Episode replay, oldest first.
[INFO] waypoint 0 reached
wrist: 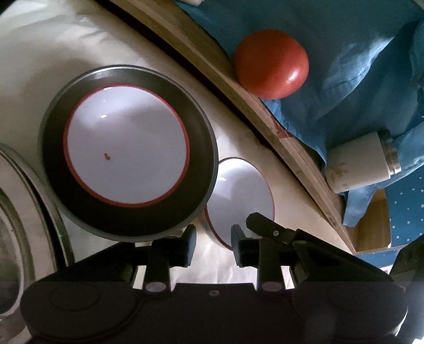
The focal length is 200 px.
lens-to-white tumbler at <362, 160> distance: 0.194 m
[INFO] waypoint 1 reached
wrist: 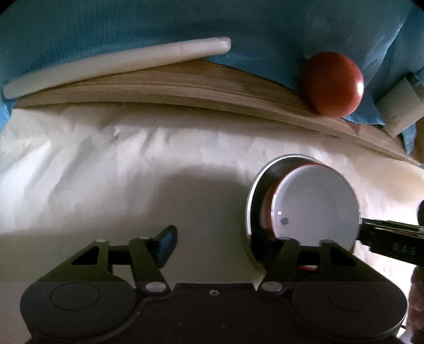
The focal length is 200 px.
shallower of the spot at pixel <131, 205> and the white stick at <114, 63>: The white stick at <114, 63>
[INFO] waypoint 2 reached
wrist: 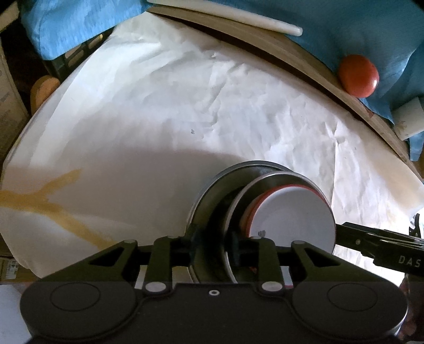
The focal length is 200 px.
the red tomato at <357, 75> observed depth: 0.201 m
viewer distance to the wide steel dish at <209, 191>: 0.177 m
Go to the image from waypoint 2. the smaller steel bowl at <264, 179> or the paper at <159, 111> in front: The smaller steel bowl
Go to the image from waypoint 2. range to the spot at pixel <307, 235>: 0.154 m
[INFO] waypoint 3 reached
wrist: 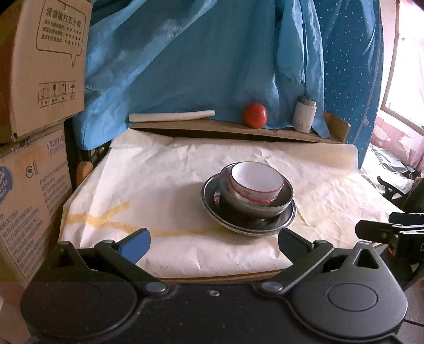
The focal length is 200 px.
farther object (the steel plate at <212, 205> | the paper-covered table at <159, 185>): The paper-covered table
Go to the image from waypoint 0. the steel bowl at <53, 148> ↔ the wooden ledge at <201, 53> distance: 0.143 m
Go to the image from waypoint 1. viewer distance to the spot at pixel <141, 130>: 0.196 m
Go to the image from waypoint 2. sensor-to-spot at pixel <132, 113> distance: 0.210 m
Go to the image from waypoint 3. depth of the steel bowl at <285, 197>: 0.309 m
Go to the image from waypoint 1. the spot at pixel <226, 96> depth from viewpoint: 0.160 m
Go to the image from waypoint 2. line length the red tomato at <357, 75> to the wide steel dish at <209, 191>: 0.271 m
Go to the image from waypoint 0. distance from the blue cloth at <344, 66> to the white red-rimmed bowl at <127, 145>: 0.218 m
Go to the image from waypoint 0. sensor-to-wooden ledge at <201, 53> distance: 0.151 m
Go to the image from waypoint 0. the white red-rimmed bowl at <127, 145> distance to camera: 0.131 m
